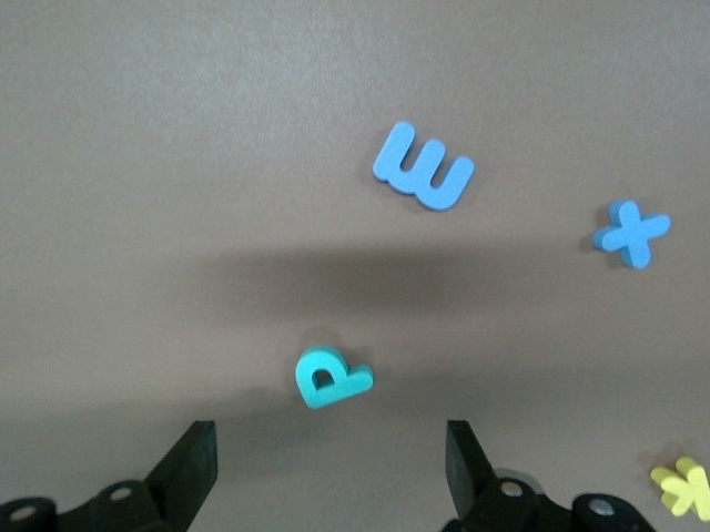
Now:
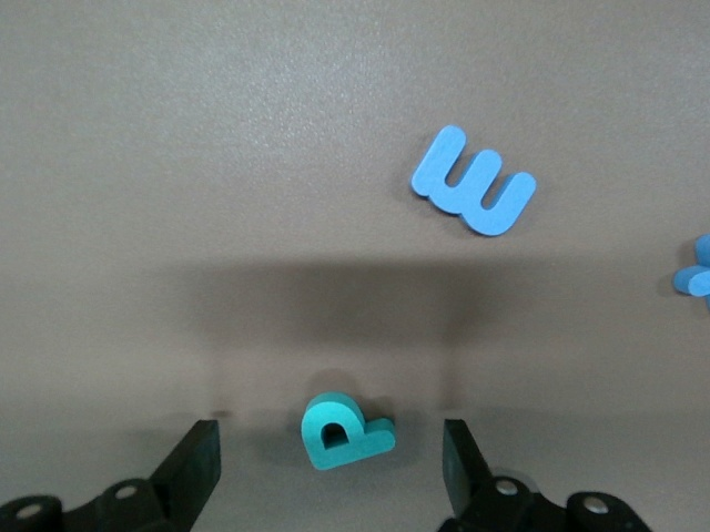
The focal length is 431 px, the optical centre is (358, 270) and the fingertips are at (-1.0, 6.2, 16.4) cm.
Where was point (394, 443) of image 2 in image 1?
[372, 383]
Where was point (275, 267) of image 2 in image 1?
[266, 246]
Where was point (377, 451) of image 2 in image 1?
[359, 390]
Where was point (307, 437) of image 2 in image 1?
[301, 382]
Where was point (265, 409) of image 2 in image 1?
[265, 364]
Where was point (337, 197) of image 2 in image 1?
[314, 185]
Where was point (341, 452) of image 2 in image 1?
[329, 392]
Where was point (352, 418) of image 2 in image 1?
[336, 364]
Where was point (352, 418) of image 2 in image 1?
[337, 364]
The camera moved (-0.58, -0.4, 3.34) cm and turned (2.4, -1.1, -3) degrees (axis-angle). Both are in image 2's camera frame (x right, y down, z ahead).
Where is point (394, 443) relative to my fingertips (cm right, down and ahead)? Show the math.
Match in image 1: (372, 383)
Lens distortion: small
With the camera's turn undone = (372, 383) rotated by (-2.4, 1.1, 3) degrees = (374, 403)
Disparity in y = 403 − 443 = -40 px
Pixels from centre = 403 − 270 = 133 px
Depth = (focal length × move down − pixels from centre × move ahead) / disparity = (431 × (-0.4) − 133 × 3.34) / (-40) = (-172.4 − 444.22) / (-40) = -616.62 / (-40) = 15.4 cm
Right of the camera = (x − centre x) × depth / focal length = (394 − 358) × 15.4 / 431 = 1.3 cm
Down from the camera = (y − centre y) × depth / focal length = (443 − 270) × 15.4 / 431 = 6.2 cm
From the fingertips = (right, down, depth) − fingertips = (1.3, 6.2, 15.4) − (-1.0, 6.2, 16.4) = (2.3, 0.0, -1.0) cm
Is that point where the fingertips would close? maybe
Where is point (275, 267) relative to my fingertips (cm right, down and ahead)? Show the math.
Match in image 1: (266, 246)
Lens distortion: small
With the camera's turn undone = (266, 246) rotated by (-2.4, 1.1, 3) degrees = (276, 260)
Disparity in y = 260 − 267 = -7 px, too small to triangulate
Depth ≈ 14.8 cm
Right of the camera = (x − centre x) × depth / focal length = (275 − 358) × 14.8 / 431 = -2.9 cm
Down from the camera = (y − centre y) × depth / focal length = (267 − 270) × 14.8 / 431 = -0.1 cm
From the fingertips = (right, down, depth) − fingertips = (-2.9, -0.1, 14.8) − (-1.0, 6.2, 16.4) = (-1.9, -6.3, -1.6) cm
Is that point where the fingertips would close? no
